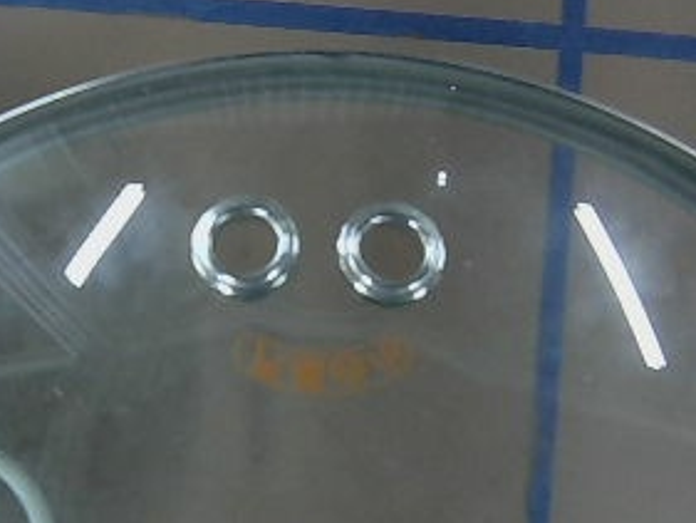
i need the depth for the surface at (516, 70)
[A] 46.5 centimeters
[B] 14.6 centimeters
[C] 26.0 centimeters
[A] 46.5 centimeters
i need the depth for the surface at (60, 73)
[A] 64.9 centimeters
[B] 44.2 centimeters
[B] 44.2 centimeters
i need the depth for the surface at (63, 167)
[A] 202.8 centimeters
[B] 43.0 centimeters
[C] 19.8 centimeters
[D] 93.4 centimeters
[C] 19.8 centimeters
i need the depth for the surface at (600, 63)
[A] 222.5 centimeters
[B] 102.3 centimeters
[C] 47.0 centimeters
[C] 47.0 centimeters
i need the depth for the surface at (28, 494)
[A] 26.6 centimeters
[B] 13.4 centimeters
[A] 26.6 centimeters
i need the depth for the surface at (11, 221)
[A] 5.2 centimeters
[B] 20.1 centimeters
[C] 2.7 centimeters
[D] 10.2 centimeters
[B] 20.1 centimeters
